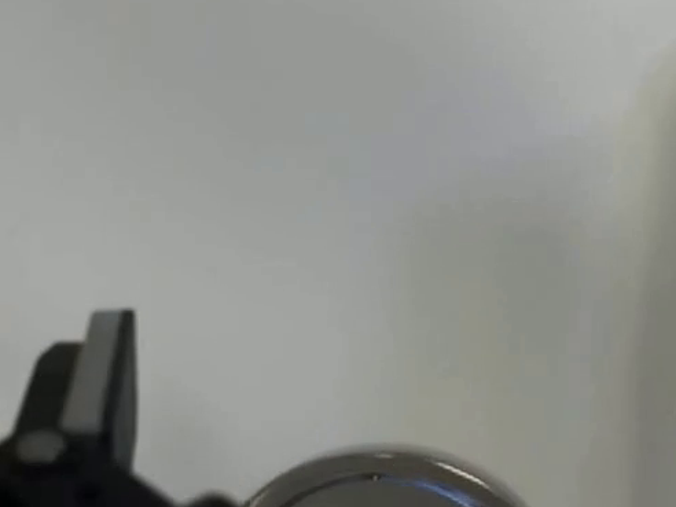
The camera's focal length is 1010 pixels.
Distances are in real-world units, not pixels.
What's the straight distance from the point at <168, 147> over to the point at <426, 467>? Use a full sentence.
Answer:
The 3D distance between the point at <168, 147> and the point at <426, 467> comes to 11.7 centimeters.
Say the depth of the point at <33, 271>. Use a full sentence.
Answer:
The range from the camera to the point at <33, 271> is 28.3 centimeters.
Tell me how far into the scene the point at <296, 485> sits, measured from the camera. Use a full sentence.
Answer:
The distance from the camera to the point at <296, 485> is 29.1 centimeters.
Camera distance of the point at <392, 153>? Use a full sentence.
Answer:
The point at <392, 153> sits 28.6 centimeters from the camera.
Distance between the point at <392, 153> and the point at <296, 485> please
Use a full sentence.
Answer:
Measured point to point, the point at <392, 153> and the point at <296, 485> are 9.9 centimeters apart.
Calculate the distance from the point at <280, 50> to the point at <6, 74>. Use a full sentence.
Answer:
The Euclidean distance from the point at <280, 50> to the point at <6, 74> measures 8.1 centimeters.
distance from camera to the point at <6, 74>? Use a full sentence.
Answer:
The z-distance from the camera to the point at <6, 74> is 28.6 centimeters.
